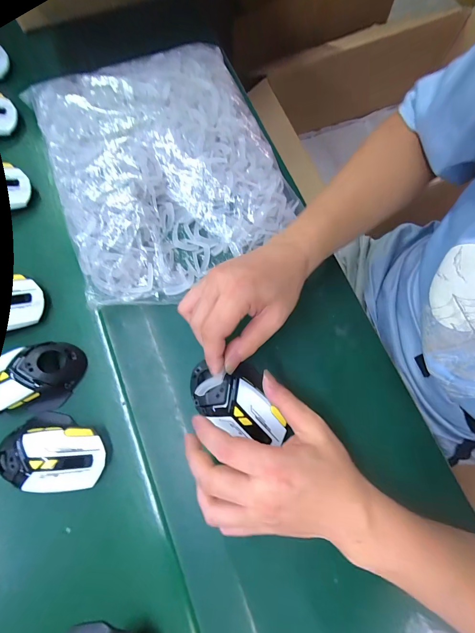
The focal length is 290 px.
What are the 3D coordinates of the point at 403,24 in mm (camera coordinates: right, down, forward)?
(353, -623, 619)

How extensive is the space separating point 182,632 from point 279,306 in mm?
332

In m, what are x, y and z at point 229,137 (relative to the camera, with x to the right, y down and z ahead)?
(-0.011, -0.235, 0.382)

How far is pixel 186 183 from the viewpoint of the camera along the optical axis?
0.367m

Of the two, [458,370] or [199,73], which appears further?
[199,73]

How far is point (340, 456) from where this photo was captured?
0.245 metres

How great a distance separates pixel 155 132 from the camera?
36.5 centimetres

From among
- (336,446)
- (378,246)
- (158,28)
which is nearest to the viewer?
(336,446)

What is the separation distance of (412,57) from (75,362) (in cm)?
94.0

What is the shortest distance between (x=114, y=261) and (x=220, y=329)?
0.627 ft

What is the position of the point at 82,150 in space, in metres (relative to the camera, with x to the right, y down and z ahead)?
(-0.202, -0.217, 0.378)

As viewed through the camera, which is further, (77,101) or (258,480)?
(77,101)

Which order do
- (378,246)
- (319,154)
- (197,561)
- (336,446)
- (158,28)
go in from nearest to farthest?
(336,446)
(197,561)
(378,246)
(158,28)
(319,154)

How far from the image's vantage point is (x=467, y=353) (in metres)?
0.269

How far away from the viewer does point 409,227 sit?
0.440 metres

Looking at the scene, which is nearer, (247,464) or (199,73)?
(247,464)

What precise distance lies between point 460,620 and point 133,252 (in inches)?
17.66

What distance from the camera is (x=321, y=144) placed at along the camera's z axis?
2.625 feet

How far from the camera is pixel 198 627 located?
0.935ft

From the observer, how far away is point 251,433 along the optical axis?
0.958 ft

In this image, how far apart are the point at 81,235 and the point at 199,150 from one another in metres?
0.185

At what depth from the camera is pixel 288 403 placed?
261mm

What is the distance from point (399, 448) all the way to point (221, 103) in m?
0.482
